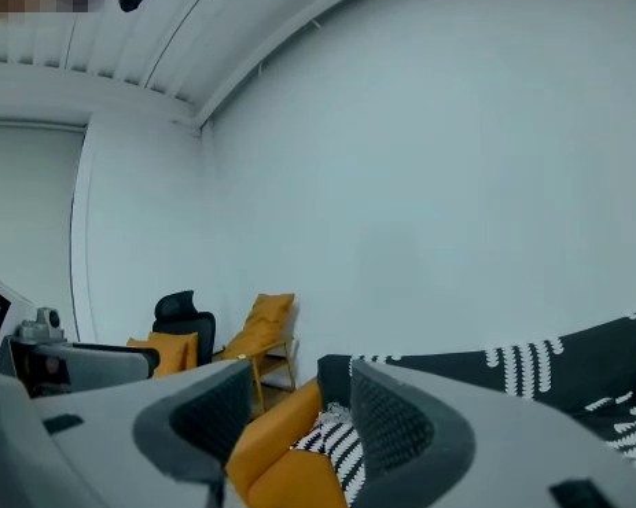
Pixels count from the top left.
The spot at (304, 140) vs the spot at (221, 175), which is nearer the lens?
the spot at (304, 140)

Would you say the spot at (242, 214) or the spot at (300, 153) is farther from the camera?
the spot at (242, 214)

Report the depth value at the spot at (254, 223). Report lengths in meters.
1.30m

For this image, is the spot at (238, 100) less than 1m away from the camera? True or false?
false

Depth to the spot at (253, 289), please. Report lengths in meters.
1.31m

